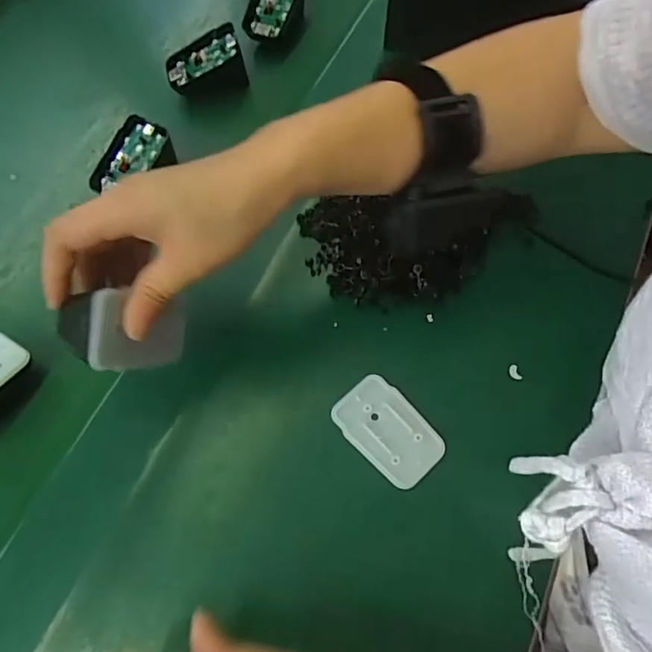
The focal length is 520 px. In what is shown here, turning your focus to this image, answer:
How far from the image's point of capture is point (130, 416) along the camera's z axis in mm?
345

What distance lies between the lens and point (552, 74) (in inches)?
10.97

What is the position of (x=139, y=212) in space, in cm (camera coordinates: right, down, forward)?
(-9.0, -5.4, 24.7)

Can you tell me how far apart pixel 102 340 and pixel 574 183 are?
37.6 centimetres

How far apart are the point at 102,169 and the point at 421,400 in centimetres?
30.0

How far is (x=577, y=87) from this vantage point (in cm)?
28.1

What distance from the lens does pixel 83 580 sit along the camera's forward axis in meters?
0.301

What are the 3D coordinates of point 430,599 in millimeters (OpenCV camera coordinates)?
(65, 170, 319)

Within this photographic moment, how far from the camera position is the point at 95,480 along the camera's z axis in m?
0.324

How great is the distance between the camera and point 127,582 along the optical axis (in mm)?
301

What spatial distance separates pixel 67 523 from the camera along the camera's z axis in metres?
0.313

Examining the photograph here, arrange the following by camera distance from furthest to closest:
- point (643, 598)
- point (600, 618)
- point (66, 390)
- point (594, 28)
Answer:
point (66, 390) > point (594, 28) > point (600, 618) > point (643, 598)

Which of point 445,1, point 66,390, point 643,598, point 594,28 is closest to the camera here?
point 643,598

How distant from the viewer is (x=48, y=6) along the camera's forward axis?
2.123 feet

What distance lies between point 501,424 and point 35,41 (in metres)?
0.730

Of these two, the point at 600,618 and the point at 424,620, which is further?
the point at 424,620

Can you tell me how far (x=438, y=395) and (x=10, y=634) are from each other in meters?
0.296

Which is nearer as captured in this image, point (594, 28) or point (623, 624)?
point (623, 624)

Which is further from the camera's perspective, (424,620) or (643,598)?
(424,620)

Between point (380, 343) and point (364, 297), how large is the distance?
0.036 meters

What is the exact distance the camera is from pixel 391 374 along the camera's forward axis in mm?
374

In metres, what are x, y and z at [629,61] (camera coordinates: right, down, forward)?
(0.148, -0.129, 0.250)

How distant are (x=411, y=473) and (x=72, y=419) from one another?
222mm
